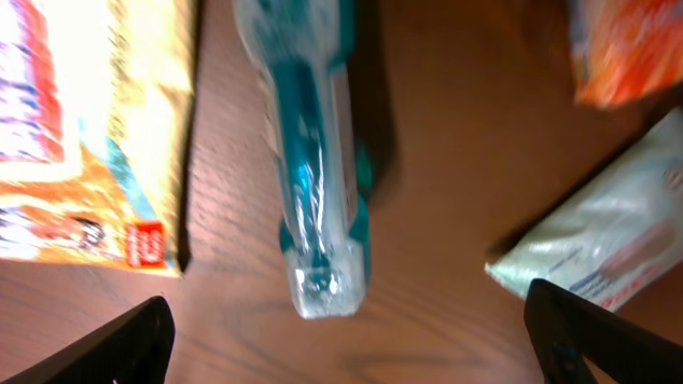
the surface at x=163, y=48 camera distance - 142 millimeters
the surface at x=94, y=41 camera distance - 130 millimeters
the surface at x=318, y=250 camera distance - 126 millimeters
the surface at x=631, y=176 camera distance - 184 millimeters
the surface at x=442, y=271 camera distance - 225 millimeters
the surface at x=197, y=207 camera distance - 193 millimeters
